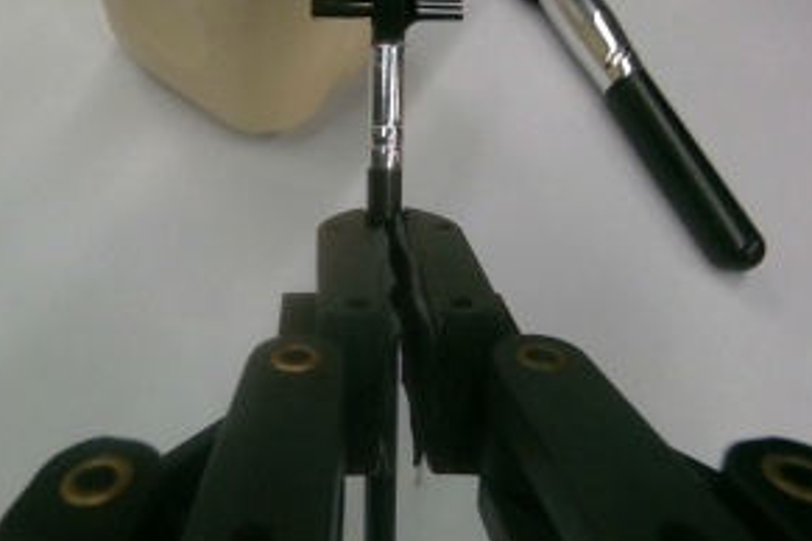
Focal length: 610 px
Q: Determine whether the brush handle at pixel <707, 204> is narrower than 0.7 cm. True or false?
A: False
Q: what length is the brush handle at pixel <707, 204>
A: 7.8 cm
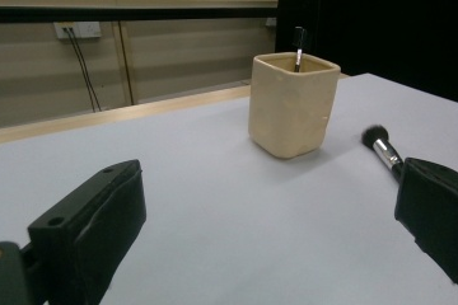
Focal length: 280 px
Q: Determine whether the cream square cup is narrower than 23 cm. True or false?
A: True
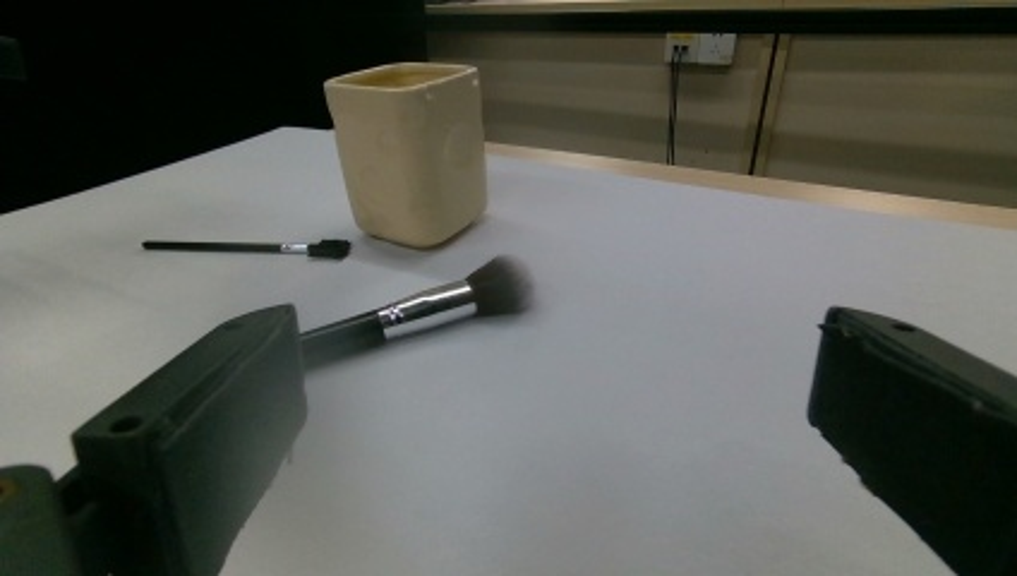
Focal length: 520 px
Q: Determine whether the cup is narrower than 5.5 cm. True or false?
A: False
